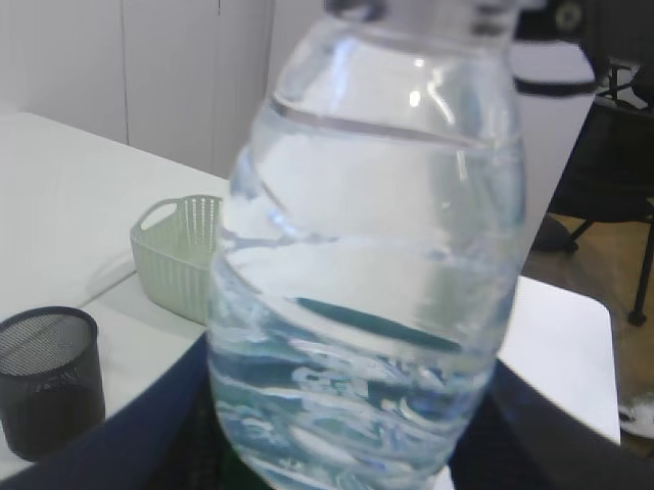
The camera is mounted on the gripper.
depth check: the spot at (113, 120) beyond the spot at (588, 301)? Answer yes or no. yes
